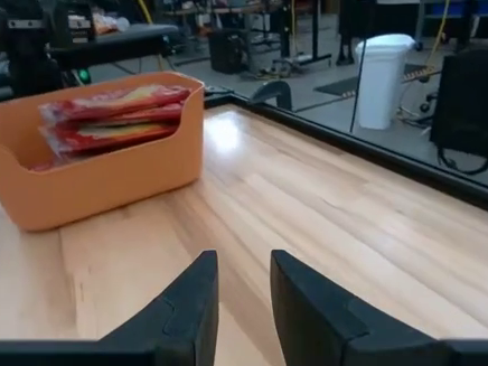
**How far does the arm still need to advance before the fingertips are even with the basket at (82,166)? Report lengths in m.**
0.278

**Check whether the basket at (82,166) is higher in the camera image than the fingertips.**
yes

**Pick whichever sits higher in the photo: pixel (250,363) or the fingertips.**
the fingertips

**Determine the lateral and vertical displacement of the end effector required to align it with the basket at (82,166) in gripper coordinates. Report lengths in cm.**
left by 15.0 / down by 4.6

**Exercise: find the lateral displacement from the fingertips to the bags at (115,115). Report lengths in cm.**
left by 12.6

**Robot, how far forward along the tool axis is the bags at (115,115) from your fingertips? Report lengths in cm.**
33.8

